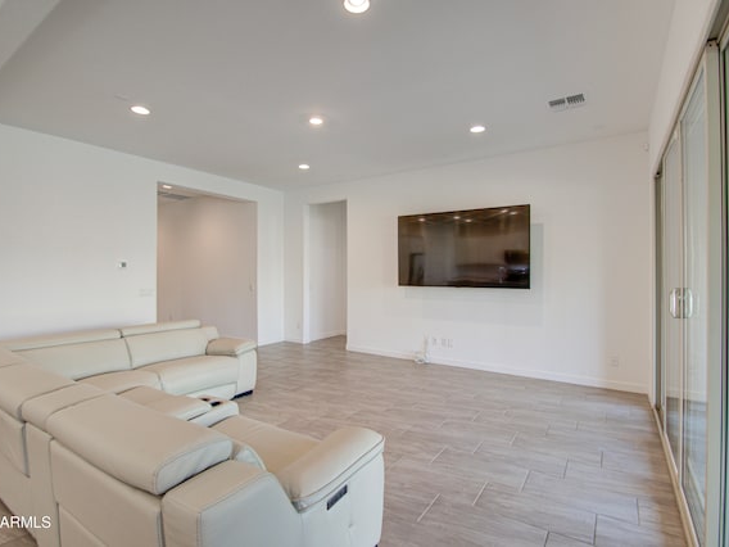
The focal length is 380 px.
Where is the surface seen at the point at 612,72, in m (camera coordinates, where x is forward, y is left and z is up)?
(2.79, -1.83, 1.48)

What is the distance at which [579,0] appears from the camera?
6.71 feet

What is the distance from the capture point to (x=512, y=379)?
4.62 meters

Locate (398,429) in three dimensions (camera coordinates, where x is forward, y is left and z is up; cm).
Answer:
(323, -29, -132)

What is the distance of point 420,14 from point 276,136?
7.86 feet

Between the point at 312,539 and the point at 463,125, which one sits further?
the point at 463,125

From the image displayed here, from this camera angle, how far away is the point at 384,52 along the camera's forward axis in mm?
2518

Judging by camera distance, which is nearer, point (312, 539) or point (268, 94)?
point (312, 539)

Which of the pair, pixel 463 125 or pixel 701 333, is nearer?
pixel 701 333

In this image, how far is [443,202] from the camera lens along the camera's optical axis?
17.6ft

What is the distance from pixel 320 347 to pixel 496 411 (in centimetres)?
368

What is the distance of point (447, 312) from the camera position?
17.5 feet

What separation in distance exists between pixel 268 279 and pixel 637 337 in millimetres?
5485

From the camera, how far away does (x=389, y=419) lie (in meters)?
3.46

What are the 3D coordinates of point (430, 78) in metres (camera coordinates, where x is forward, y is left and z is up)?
(2.87, -0.50, 1.46)

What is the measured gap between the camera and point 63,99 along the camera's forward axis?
3.30 meters

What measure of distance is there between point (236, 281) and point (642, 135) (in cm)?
624

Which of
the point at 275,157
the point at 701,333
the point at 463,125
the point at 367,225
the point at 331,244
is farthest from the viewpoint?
the point at 331,244

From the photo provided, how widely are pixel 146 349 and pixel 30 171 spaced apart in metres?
2.34

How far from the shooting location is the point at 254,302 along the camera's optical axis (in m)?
6.75

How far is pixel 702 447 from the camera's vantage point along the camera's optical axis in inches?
68.5

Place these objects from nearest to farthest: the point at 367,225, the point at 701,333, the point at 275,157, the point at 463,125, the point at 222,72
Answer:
the point at 701,333 → the point at 222,72 → the point at 463,125 → the point at 275,157 → the point at 367,225

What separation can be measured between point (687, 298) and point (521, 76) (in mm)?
1878
